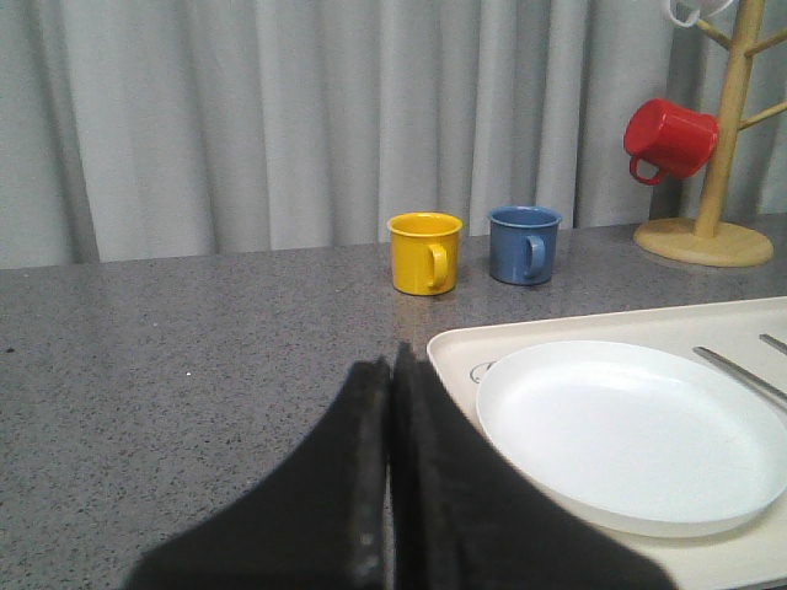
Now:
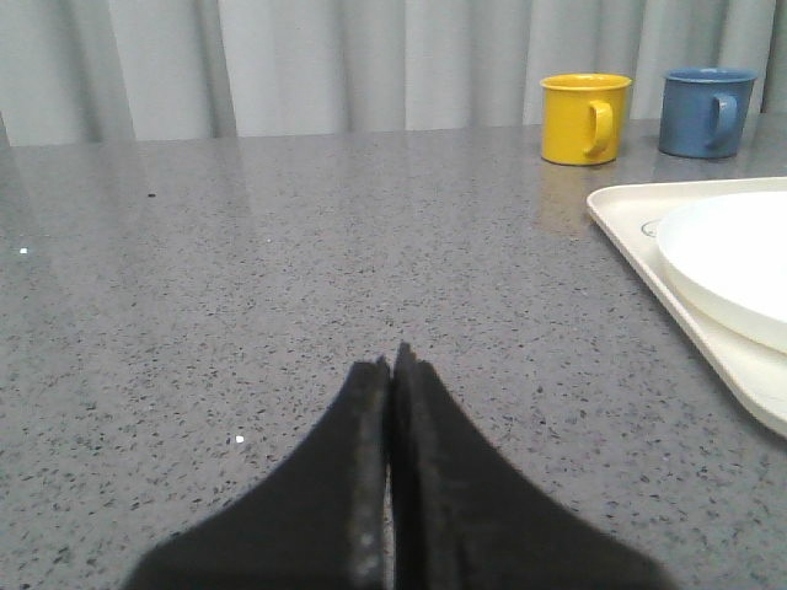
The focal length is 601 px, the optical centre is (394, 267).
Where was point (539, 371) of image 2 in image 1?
hidden
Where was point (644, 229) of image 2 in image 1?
[472, 375]
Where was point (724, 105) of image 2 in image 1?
[535, 246]
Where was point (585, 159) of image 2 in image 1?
[429, 290]
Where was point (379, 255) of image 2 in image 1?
[244, 420]
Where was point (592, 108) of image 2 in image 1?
[430, 251]
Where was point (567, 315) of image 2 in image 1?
hidden
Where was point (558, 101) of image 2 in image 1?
[403, 243]
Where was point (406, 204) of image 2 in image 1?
[270, 351]
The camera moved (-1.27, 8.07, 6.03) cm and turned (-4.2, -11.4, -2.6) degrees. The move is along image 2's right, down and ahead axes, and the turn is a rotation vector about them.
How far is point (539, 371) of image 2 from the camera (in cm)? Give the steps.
Match in image 1: hidden, so can't triangulate
Depth by eye ≈ 26.0 cm
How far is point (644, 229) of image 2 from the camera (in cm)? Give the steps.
Match in image 1: (472, 375)
Lens distortion: small
Without the rotation = (472, 375) rotated by (4.2, 11.4, 2.6) degrees = (593, 340)
Disparity in y = 340 − 229 = 111 px
Pixels from centre = 340 − 267 = 73 px
Depth = (focal length × move down − pixels from centre × move ahead) / disparity = (601 × 8.07 − 73 × 6.03) / 111 = (4850.07 − 440.19) / 111 = 4409.88 / 111 = 39.7 cm
